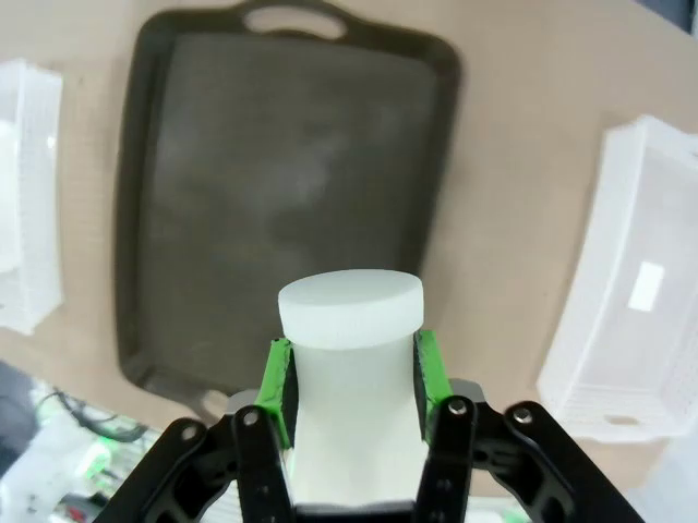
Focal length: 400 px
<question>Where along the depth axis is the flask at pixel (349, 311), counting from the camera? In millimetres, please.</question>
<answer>122 millimeters</answer>
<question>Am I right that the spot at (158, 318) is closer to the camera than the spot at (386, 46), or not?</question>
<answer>no</answer>
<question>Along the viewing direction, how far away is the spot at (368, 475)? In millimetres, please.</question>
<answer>138 millimeters</answer>
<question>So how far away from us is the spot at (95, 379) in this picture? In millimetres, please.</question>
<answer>422 millimeters</answer>
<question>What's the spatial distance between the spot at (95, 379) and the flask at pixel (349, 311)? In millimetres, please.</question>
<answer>462 millimeters</answer>
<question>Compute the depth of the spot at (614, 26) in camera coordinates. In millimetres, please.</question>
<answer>266 millimeters</answer>
